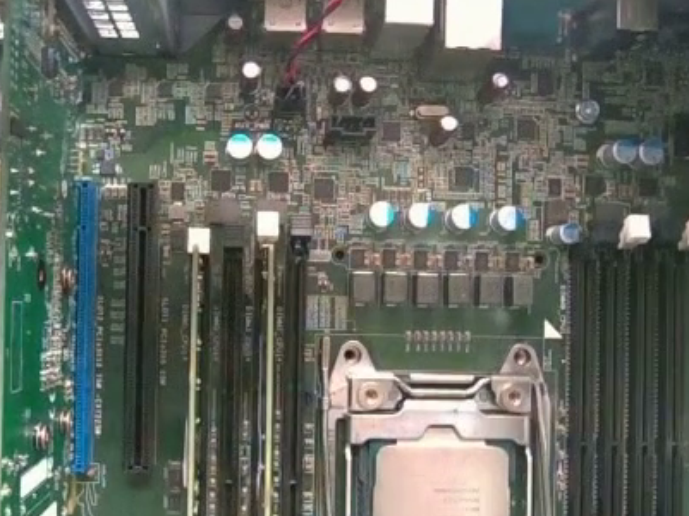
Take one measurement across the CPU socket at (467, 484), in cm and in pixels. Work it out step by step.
Actual size ≈ 7.4 cm
Opposite edges: (322, 484), (550, 484)
Size in the image = 550 - 322 = 228 px
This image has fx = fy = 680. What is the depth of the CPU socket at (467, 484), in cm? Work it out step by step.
Depth = focal length × actual size / size in the image = 680 × 7.4 / 228 = 22.1 cm
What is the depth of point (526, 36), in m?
0.223
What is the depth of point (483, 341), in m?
0.223
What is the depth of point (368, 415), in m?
0.217
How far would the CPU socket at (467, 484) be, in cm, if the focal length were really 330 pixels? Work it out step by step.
Depth = focal length × actual size / size in the image = 330 × 7.4 / 228 = 10.7 cm
